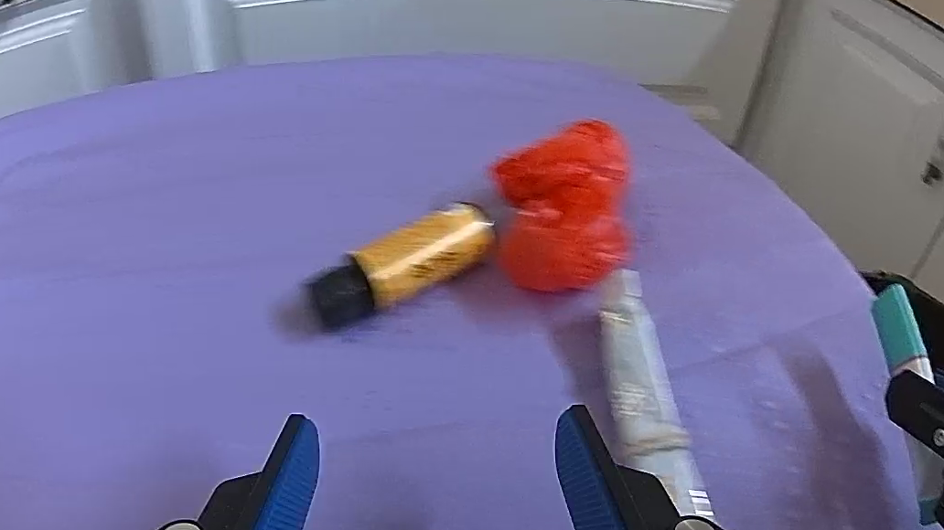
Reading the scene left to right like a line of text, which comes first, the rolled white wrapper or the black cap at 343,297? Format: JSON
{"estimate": "the black cap"}

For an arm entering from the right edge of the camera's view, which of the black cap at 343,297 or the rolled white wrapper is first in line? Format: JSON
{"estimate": "the rolled white wrapper"}

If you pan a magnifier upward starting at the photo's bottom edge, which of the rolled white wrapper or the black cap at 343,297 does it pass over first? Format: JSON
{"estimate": "the rolled white wrapper"}

